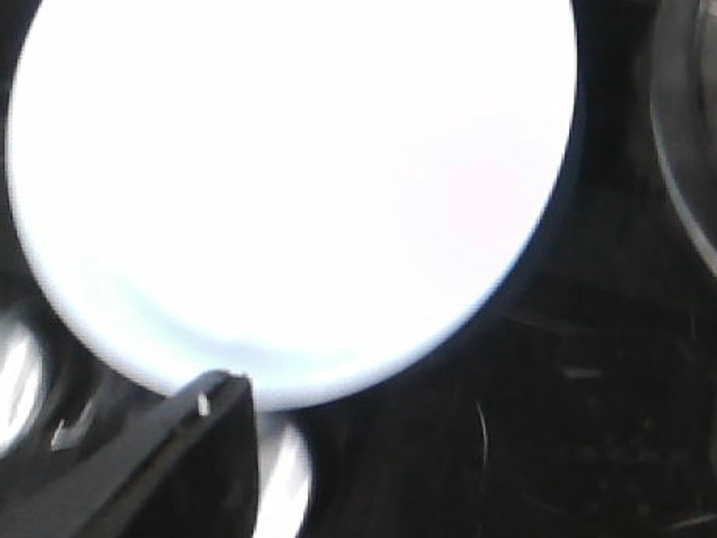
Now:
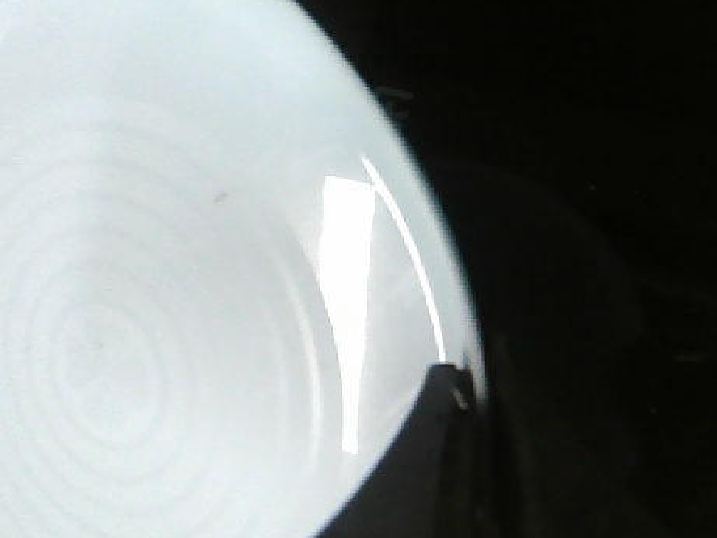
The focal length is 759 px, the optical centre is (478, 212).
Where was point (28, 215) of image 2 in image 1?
out of view
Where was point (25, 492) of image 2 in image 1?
out of view
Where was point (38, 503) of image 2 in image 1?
out of view
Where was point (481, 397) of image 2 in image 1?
on the gripper
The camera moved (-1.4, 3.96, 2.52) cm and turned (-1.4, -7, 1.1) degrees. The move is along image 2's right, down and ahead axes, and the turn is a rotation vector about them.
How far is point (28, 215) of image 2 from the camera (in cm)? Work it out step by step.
In image 1: out of view, so can't triangulate
Estimated depth ≈ 16.3 cm
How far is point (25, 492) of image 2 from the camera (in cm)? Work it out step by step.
In image 1: out of view, so can't triangulate
Estimated depth ≈ 16.9 cm
